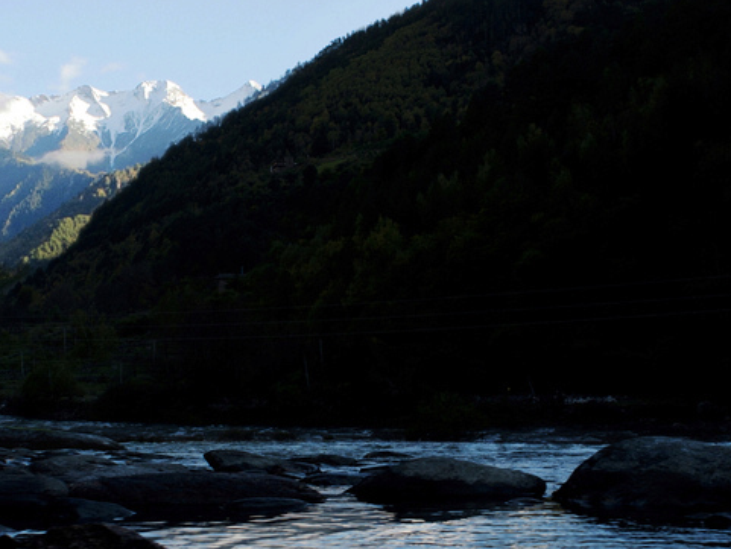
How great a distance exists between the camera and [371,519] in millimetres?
14592

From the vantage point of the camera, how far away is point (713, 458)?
1659cm

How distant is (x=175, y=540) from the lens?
11912mm

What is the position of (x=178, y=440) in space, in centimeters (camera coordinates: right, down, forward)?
(-1026, 913, 4439)

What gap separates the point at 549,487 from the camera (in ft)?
68.8

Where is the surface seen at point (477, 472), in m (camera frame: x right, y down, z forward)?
(2.36, 4.32, 18.64)

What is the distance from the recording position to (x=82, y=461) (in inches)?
814

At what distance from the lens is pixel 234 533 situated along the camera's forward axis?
1283 centimetres

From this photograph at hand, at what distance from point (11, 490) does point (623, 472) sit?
1169 centimetres

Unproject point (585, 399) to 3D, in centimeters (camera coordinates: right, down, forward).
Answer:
(1420, 837, 5826)

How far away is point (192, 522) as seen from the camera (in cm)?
1400

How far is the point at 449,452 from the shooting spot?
36.5 meters

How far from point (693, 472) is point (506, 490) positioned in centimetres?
377

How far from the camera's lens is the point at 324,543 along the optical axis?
1188 centimetres
